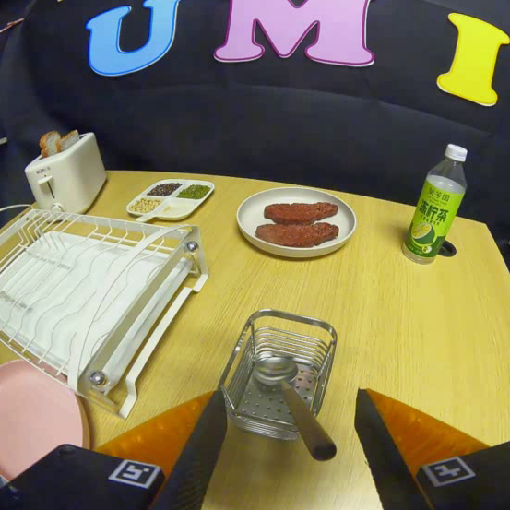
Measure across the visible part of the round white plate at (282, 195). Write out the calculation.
Actual size: about 19.7 cm
Edges: (237, 222), (356, 222)
Size in pixels = 356 - 237 = 119 px
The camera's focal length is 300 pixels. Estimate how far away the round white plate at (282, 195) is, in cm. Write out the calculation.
Depth = focal length * actual size / size in pixels = 300 * 19.7 / 119 = 49.7 cm
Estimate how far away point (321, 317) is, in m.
0.361
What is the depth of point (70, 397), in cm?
22.5
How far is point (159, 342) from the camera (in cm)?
31.8
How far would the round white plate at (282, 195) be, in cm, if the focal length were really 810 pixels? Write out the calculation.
Depth = focal length * actual size / size in pixels = 810 * 19.7 / 119 = 134.1 cm
